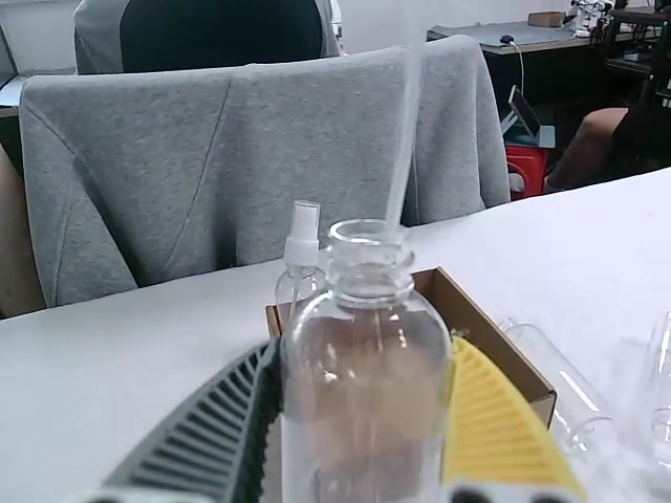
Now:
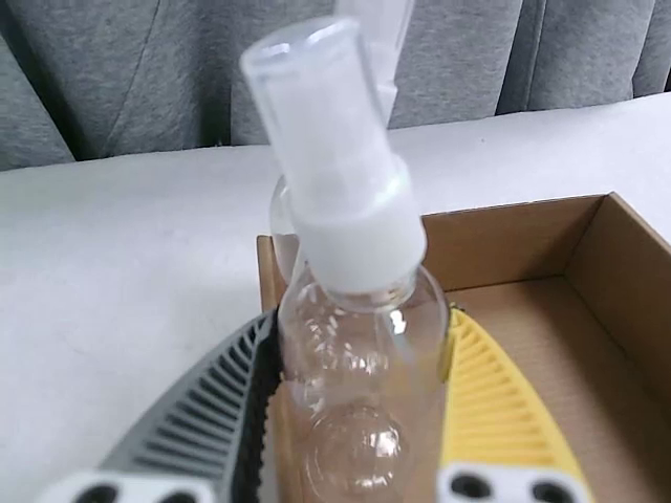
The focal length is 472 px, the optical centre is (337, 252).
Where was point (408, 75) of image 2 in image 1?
[339, 215]
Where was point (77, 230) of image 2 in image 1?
[152, 327]
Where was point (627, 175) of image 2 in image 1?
[472, 259]
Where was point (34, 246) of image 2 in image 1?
[129, 339]
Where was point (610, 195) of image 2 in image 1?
[438, 269]
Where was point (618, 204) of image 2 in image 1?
[438, 277]
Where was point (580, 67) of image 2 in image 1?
[444, 197]
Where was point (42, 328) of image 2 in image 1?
[148, 379]
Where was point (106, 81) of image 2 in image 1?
[164, 238]
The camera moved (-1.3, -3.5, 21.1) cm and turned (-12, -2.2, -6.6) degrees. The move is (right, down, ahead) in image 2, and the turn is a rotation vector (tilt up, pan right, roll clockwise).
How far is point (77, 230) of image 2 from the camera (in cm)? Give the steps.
Match in image 1: (152, 327)
Lens distortion: small
Without the rotation = (152, 327) rotated by (12, 2.2, 6.6) degrees = (172, 207)
Disparity in x = 172 - 77 = 95 px
Pixels from centre = 172 - 337 = -165 px
Depth = (focal length * move right - pixels from centre * move ahead) / disparity = (472 * (-1.3) - (-165) * 21.1) / 95 = (-613.6 - (-3481.5)) / 95 = 2867.9 / 95 = 30.2 cm
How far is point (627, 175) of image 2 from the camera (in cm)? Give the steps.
Match in image 1: (472, 259)
Lens distortion: small
Without the rotation = (472, 259) rotated by (12, 2.2, 6.6) degrees = (498, 176)
Disparity in x = 498 - 627 = -129 px
Pixels from centre = 498 - 337 = 161 px
Depth = (focal length * move right - pixels from centre * move ahead) / disparity = (472 * (-1.3) - 161 * 21.1) / (-129) = (-613.6 - 3397.1) / (-129) = -4010.7 / (-129) = 31.1 cm
